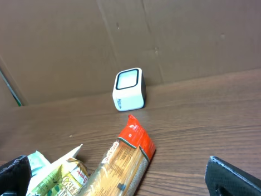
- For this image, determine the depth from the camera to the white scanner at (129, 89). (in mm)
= 526
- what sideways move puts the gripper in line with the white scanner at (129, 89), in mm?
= right: 31
